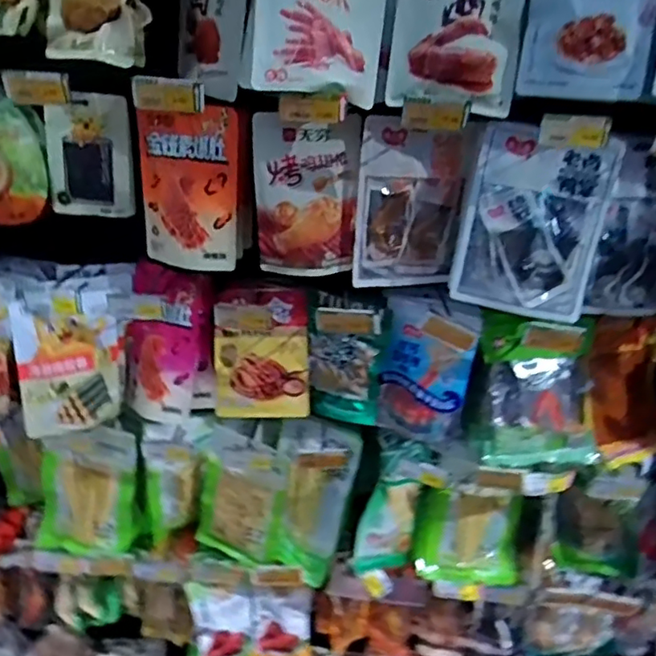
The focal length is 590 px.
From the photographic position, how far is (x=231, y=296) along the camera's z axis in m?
1.058

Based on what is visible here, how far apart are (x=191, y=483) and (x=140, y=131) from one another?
0.646 meters

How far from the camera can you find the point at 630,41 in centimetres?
74.0

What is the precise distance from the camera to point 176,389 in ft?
3.384

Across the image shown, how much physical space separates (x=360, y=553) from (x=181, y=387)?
1.408 feet

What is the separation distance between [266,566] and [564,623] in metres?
0.592

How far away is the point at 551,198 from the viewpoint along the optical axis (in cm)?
86.0

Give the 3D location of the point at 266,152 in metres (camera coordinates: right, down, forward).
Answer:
(-0.094, -0.265, 0.881)

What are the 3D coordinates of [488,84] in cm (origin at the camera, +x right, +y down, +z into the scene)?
(22.2, -33.6, 80.2)

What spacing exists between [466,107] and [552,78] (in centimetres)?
13.0

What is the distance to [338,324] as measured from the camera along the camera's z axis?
0.892 meters

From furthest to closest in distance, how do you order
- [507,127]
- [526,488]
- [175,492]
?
1. [175,492]
2. [526,488]
3. [507,127]

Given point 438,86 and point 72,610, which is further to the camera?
point 72,610

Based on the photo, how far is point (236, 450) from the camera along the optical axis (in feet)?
3.363

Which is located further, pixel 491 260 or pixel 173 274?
pixel 173 274

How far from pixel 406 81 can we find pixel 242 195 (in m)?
0.335

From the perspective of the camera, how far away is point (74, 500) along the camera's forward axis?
1.118 metres

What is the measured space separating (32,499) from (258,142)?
2.957ft

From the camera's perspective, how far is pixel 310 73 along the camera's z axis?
29.57 inches

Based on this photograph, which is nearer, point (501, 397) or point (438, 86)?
point (438, 86)

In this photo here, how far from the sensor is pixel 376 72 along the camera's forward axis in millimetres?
777

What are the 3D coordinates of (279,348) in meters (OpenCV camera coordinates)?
(-0.086, 0.037, 1.057)

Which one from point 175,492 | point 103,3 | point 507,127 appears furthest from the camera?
point 175,492
